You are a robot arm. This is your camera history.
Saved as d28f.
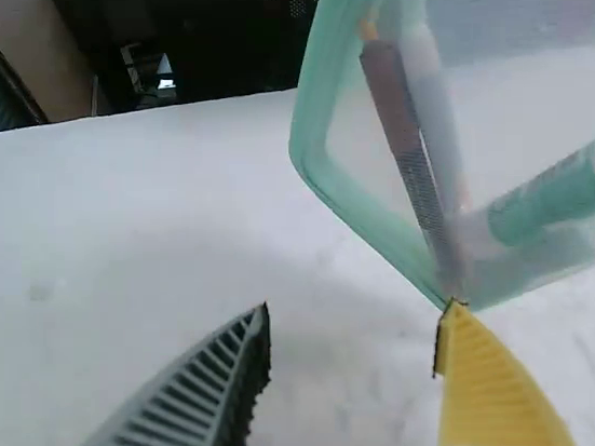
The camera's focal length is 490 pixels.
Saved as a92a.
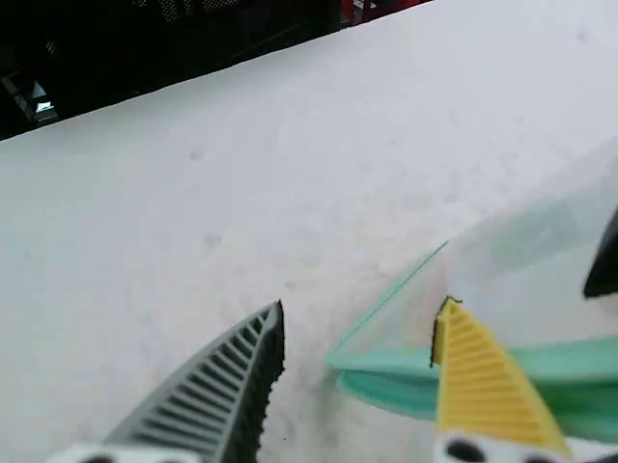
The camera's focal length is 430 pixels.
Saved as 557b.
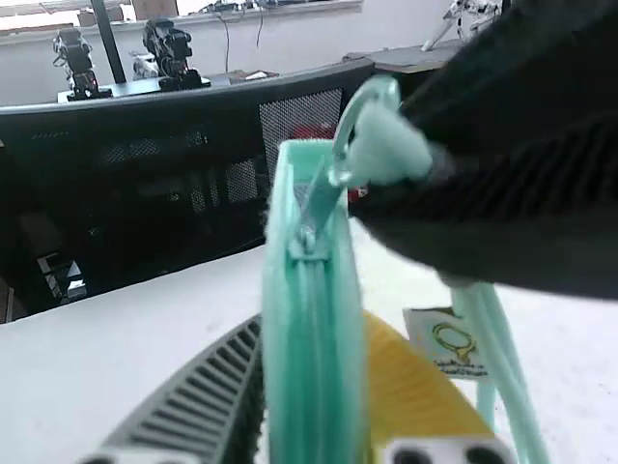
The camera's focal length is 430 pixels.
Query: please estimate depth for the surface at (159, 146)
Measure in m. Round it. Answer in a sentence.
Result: The camera is 0.53m from the surface at (159, 146).
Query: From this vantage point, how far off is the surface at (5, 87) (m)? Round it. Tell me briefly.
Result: Approximately 1.58m.
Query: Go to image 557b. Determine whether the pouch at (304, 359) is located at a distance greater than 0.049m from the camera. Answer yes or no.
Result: yes
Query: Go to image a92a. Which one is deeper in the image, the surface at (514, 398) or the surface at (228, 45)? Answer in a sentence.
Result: It would be the surface at (228, 45).
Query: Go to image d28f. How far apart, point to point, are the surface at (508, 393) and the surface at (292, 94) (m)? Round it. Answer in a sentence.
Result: The distance is about 0.41m.
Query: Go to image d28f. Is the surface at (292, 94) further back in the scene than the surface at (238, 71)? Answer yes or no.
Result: no
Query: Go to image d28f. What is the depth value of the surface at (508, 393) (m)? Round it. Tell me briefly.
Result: 0.10m from the camera.
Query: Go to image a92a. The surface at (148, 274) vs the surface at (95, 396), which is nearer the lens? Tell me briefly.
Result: Closer: the surface at (95, 396)
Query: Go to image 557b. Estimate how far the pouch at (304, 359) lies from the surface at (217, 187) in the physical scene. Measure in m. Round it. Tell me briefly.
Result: Looks like 0.55m.
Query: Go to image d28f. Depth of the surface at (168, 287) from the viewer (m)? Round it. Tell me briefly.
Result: Depth: 0.32m.
